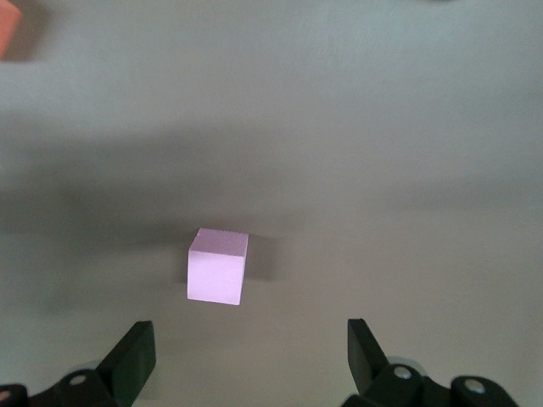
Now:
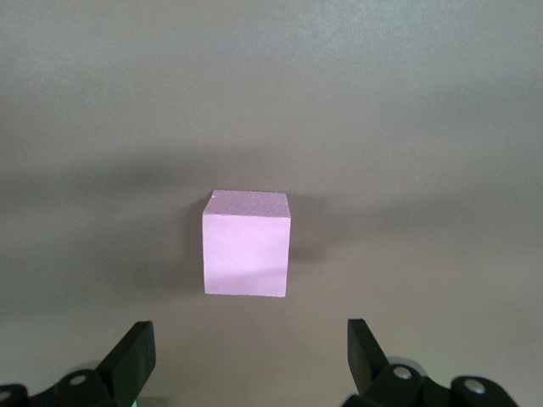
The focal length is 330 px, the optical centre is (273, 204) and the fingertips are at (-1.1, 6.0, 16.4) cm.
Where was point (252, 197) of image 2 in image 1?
[224, 237]
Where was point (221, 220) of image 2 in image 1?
[200, 254]
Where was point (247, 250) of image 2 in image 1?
[215, 275]
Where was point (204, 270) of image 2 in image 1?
[188, 286]
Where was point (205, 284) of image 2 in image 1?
[188, 295]
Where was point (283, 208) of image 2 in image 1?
[242, 248]
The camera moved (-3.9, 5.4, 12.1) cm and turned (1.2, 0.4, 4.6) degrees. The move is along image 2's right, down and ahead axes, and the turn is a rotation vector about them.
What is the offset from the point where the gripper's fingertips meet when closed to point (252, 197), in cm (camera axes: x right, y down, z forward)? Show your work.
Same point in image 1: (224, 237)
Lens distortion: small
Without the rotation = (224, 237) rotated by (-1.2, -0.4, -4.6) degrees = (225, 248)
Shift in y = 248 - 197 = 51 px
Pixels from centre = 248 - 204 = 44 px
Depth = (focal length × move down - pixels from centre × move ahead) / shift = (330 × 5.4 - 44 × 12.1) / 51 = (1782 - 532.4) / 51 = 1249.6 / 51 = 24.5 cm
Right of the camera = (x - centre x) × depth / focal length = (252 - 273) × 24.5 / 330 = -1.6 cm
Down from the camera = (y - centre y) × depth / focal length = (197 - 204) × 24.5 / 330 = -0.5 cm
Offset = (right, down, depth) - fingertips = (-1.6, -0.5, 24.5) - (-1.1, 6.0, 16.4) = (-0.5, -6.5, 8.1) cm
Between the fingers? no
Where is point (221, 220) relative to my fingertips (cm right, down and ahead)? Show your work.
Same point in image 1: (200, 254)
Lens distortion: small
Without the rotation = (200, 254) rotated by (-1.2, -0.4, -4.6) degrees = (202, 267)
Shift in y = 267 - 220 = 47 px
Pixels from centre = 267 - 204 = 63 px
Depth = (focal length × move down - pixels from centre × move ahead) / shift = (330 × 5.4 - 63 × 12.1) / 47 = (1782 - 762.3) / 47 = 1019.7 / 47 = 21.7 cm
Right of the camera = (x - centre x) × depth / focal length = (221 - 273) × 21.7 / 330 = -3.4 cm
Down from the camera = (y - centre y) × depth / focal length = (220 - 204) × 21.7 / 330 = 1.1 cm
Offset = (right, down, depth) - fingertips = (-3.4, 1.1, 21.7) - (-1.1, 6.0, 16.4) = (-2.3, -4.9, 5.3) cm
Between the fingers? no
